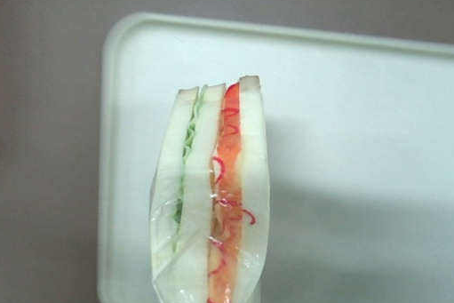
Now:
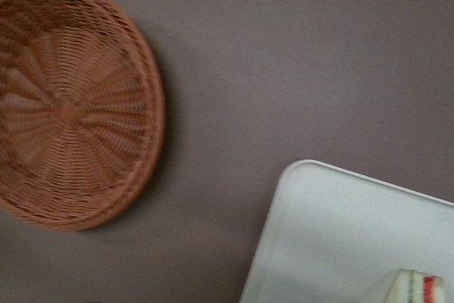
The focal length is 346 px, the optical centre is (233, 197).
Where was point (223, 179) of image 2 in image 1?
[37, 83]
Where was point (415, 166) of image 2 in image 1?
[302, 0]
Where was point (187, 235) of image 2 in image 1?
[11, 178]
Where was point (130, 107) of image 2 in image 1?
out of view
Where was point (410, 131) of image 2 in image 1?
out of view
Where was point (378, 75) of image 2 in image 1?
out of view
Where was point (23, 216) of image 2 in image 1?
out of view
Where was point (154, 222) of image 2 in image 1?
out of view
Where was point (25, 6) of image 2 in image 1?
out of view
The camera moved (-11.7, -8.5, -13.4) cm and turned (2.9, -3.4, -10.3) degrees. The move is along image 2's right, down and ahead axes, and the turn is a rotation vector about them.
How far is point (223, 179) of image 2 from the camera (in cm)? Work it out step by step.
Match in image 1: (37, 83)
Lens distortion: small
Without the rotation = (37, 83) rotated by (-2.9, 3.4, 10.3) degrees = (87, 75)
Parallax in x = 87 - 223 = -136 px
Pixels from centre = 87 - 233 = -146 px
Depth = (focal length * move right - pixels from centre * move ahead) / parallax = (346 * (-11.7) - (-146) * (-13.4)) / (-136) = (-4048.2 - 1956.4) / (-136) = -6004.6 / (-136) = 44.2 cm
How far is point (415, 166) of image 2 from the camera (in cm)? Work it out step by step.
Match in image 1: (302, 0)
Lens distortion: small
Without the rotation = (302, 0) rotated by (-2.9, 3.4, 10.3) degrees = (354, 36)
Parallax in y = 36 - 166 = -130 px
Pixels from centre = 36 - 197 = -161 px
Depth = (focal length * move down - pixels from centre * move ahead) / parallax = (346 * (-8.5) - (-161) * (-13.4)) / (-130) = (-2941 - 2157.4) / (-130) = -5098.4 / (-130) = 39.2 cm
